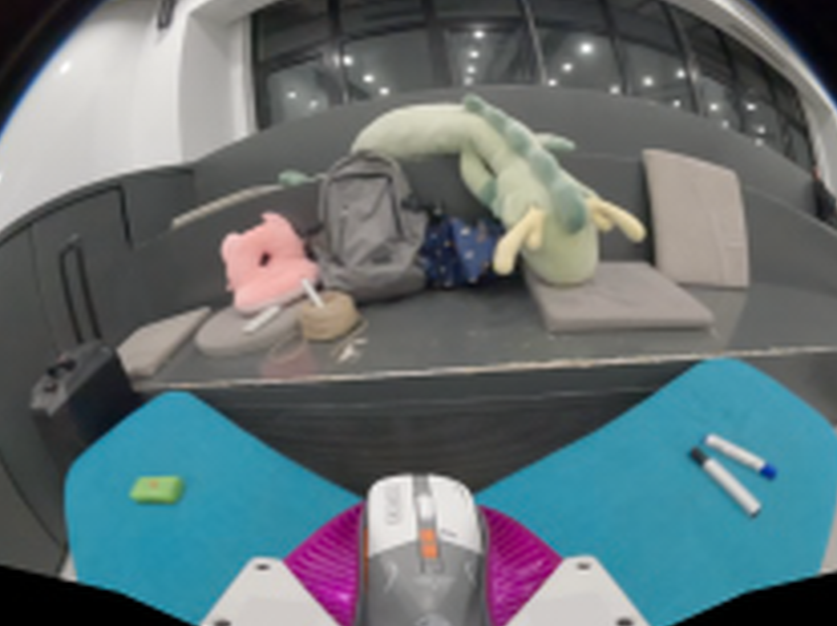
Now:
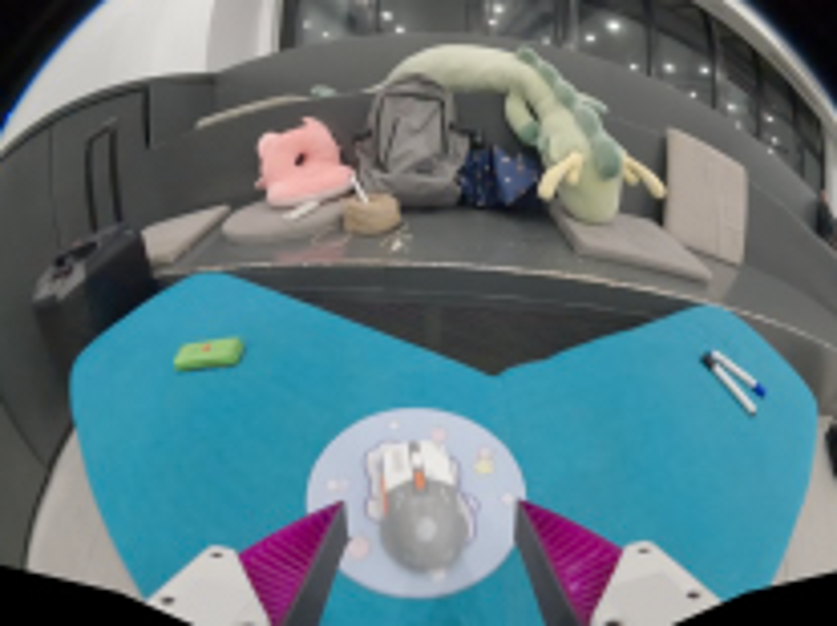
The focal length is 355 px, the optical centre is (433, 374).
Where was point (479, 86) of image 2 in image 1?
[431, 151]
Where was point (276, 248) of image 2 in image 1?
[237, 363]
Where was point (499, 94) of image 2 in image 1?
[452, 156]
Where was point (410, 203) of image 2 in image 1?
[371, 297]
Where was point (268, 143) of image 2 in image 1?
[231, 245]
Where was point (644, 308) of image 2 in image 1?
[633, 383]
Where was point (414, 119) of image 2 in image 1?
[363, 202]
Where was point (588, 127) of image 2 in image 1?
[545, 175]
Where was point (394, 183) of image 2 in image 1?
[350, 278]
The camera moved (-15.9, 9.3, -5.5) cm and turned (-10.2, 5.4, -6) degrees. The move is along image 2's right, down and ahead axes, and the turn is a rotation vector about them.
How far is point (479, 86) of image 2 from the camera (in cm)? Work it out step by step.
Same point in image 1: (431, 151)
Lens distortion: too large to triangulate
Depth by eye ≈ 85.5 cm
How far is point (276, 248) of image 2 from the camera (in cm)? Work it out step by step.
Same point in image 1: (237, 363)
Lens distortion: too large to triangulate
Depth by eye ≈ 76.3 cm
